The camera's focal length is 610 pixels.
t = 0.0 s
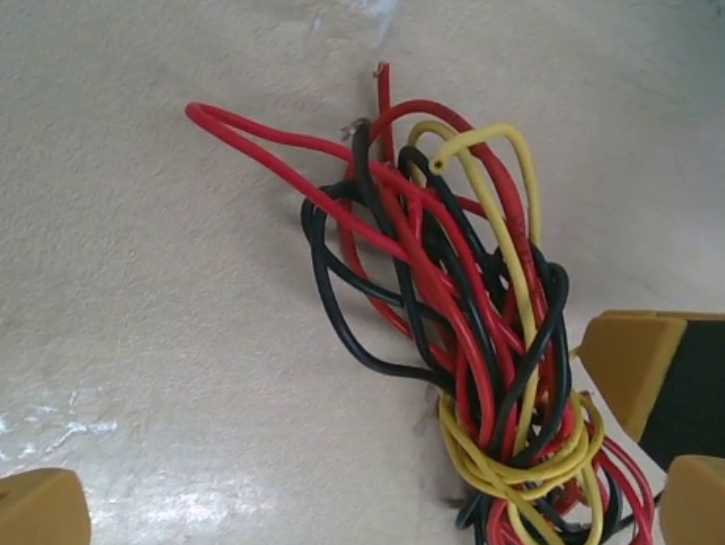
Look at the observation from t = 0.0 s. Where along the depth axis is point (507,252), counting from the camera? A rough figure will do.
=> ~152 millimeters
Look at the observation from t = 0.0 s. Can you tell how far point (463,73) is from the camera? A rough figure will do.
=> ~192 millimeters
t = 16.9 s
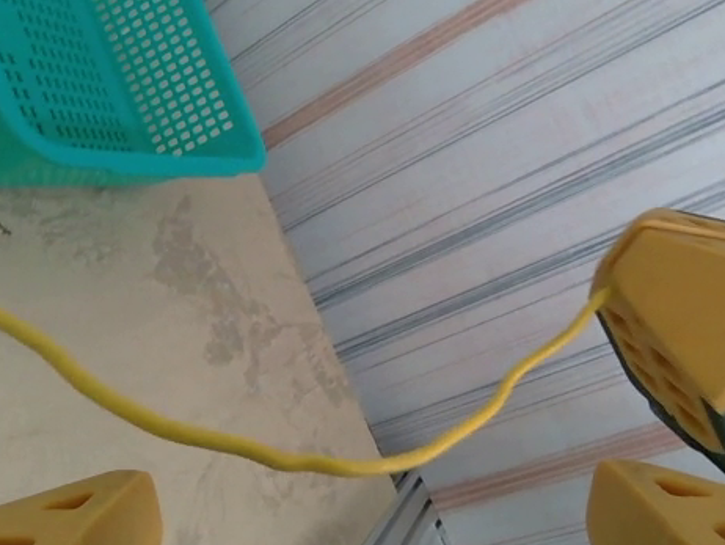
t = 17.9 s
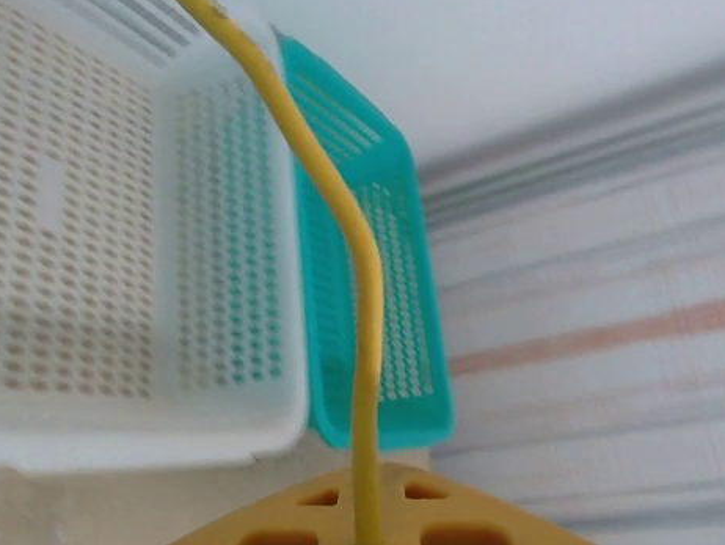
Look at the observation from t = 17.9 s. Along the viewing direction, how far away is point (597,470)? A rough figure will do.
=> ~782 millimeters
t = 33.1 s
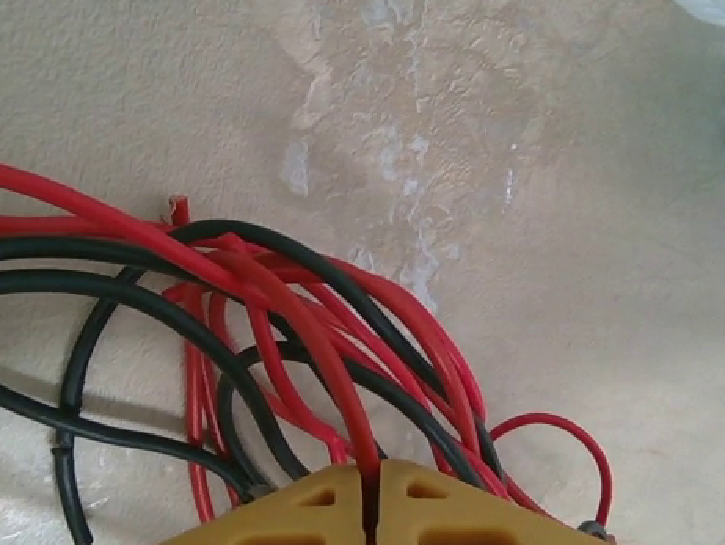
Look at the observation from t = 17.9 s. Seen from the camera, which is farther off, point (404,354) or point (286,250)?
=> Point (404,354)
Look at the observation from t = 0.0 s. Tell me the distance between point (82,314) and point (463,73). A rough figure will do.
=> ~131 millimeters
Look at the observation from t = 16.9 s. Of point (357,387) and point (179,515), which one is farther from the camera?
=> Point (357,387)
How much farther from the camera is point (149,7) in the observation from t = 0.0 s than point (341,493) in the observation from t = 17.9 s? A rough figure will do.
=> 53 millimeters
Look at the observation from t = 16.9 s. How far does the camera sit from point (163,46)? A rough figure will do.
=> ~564 millimeters
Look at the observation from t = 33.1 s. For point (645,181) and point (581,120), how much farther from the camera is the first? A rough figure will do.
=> ~32 millimeters
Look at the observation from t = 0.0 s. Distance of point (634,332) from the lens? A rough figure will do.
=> ~173 millimeters
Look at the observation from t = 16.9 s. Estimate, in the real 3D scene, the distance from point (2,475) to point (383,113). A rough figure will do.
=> ~563 millimeters
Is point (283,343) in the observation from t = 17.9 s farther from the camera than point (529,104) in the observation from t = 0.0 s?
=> Yep
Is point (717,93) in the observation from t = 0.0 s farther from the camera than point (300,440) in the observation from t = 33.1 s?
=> Yep
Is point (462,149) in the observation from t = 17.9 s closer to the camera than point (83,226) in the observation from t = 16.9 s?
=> Nope
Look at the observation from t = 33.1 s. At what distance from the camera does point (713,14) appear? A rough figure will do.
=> ~188 millimeters
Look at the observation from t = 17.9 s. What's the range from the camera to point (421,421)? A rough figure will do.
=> ~638 millimeters
